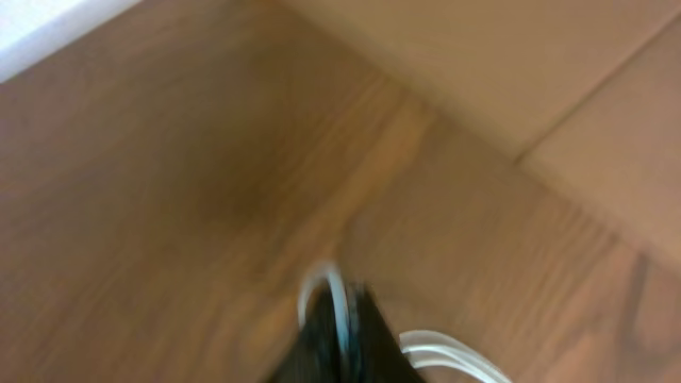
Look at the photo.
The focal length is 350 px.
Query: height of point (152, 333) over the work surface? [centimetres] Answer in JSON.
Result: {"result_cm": 0.0}
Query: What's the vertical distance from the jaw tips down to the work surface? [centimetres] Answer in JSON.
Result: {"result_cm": 16.7}
